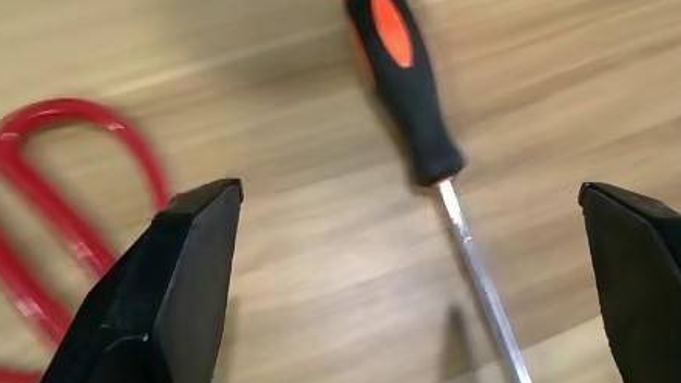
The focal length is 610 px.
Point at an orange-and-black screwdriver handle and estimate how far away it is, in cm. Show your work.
Position in the image: (393, 44)
Edge pixels: (374, 83), (429, 63)
Apparent span = √((429 − 374)² + (83 − 63)²) = 59 px
Physical span ≈ 2.1 cm
Distance from the camera = focal length × physical span ÷ apparent span = 610 × 2.1 ÷ 59 = 21.7 cm
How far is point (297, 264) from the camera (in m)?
0.20
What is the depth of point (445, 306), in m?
0.20
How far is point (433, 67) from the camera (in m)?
0.24
